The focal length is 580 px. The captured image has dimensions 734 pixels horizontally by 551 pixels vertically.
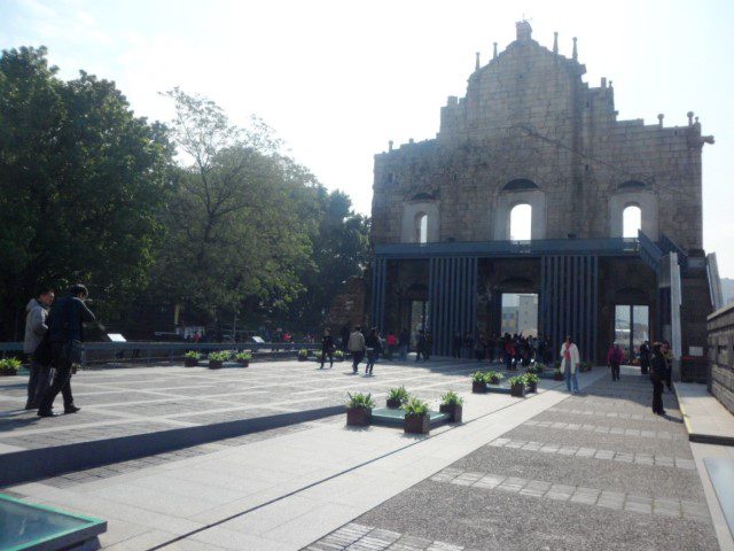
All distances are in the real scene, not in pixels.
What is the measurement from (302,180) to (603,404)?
22.8 meters

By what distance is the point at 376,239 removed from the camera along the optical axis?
38000 mm

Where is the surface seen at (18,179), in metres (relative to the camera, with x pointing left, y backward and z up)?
(11.36, -18.86, 3.12)

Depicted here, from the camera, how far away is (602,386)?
62.9ft

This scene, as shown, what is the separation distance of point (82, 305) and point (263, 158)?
2238cm

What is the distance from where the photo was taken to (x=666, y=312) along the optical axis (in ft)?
86.9

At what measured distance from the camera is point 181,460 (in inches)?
249

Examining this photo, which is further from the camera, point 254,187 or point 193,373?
point 254,187

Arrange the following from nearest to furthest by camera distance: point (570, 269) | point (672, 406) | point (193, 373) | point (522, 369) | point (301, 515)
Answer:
point (301, 515) → point (672, 406) → point (193, 373) → point (522, 369) → point (570, 269)

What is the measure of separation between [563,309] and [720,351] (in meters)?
16.4

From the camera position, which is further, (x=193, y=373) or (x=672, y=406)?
(x=193, y=373)

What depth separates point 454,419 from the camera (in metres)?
9.82

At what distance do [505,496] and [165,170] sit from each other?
2239 centimetres

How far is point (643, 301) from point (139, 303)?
26.5 meters

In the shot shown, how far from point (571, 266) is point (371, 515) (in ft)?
92.7

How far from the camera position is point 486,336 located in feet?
106

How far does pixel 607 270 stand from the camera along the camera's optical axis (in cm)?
3133

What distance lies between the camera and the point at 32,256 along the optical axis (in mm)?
18516

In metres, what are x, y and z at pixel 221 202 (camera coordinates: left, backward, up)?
(7.23, -28.80, 3.63)

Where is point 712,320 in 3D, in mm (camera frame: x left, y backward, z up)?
(-9825, -16422, -1287)

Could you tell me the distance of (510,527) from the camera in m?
4.62

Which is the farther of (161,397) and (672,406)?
(672,406)

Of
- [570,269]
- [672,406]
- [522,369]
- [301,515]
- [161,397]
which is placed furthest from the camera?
[570,269]
